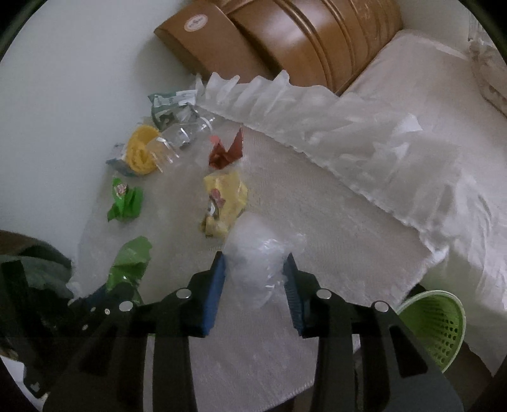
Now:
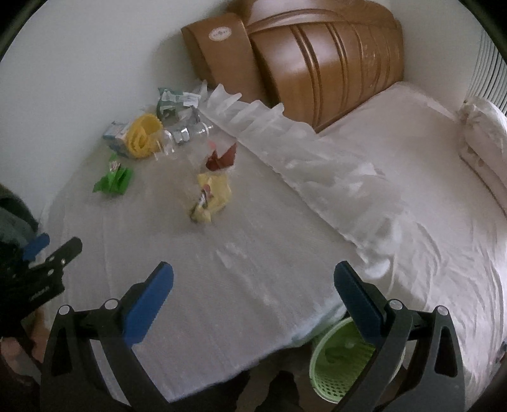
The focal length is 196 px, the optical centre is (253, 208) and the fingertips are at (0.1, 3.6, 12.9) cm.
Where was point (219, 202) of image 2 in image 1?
[233, 207]
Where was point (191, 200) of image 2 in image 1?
[203, 211]
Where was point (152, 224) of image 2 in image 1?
[170, 246]
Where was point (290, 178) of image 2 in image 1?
[318, 156]
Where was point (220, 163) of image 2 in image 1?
[229, 157]
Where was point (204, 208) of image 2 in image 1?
[215, 219]
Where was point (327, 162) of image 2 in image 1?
[359, 125]
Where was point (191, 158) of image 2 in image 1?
[199, 160]
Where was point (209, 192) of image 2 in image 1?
[220, 198]
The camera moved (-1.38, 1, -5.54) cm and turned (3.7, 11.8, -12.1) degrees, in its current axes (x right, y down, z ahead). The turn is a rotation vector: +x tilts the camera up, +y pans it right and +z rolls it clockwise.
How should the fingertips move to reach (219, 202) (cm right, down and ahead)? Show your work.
In image 1: (233, 207)
Lens distortion: small
Without the rotation = (233, 207) rotated by (-3.7, -11.8, 12.1) degrees = (190, 211)
Parallax in x = 190 - 219 = -29 px
Pixels from centre = 190 - 253 = -63 px
Depth = (focal length * move right - pixels from centre * move ahead) / parallax = (196 * (-1.38) - (-63) * (-5.54)) / (-29) = (-270.48 - 349.02) / (-29) = -619.5 / (-29) = 21.4 cm
Right of the camera = (x - centre x) * depth / focal length = (219 - 253) * 21.4 / 196 = -3.7 cm
Down from the camera = (y - centre y) * depth / focal length = (202 - 208) * 21.4 / 196 = -0.7 cm
From the fingertips = (right, down, depth) - fingertips = (-3.7, -0.7, 21.4) - (0.1, 3.6, 12.9) = (-3.8, -4.3, 8.5) cm
Between the fingers? no
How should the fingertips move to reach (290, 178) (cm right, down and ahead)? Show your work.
In image 1: (318, 156)
Lens distortion: small
Without the rotation = (318, 156) rotated by (-3.7, -11.8, 12.1) degrees = (283, 181)
Parallax in x = 283 - 290 = -7 px, too small to triangulate
Estimated depth: about 24.4 cm
Right of the camera = (x - centre x) * depth / focal length = (290 - 253) * 24.4 / 196 = 4.6 cm
Down from the camera = (y - centre y) * depth / focal length = (178 - 208) * 24.4 / 196 = -3.7 cm
From the fingertips = (right, down, depth) - fingertips = (4.6, -3.7, 24.4) - (0.1, 3.6, 12.9) = (4.5, -7.3, 11.5) cm
Between the fingers? no
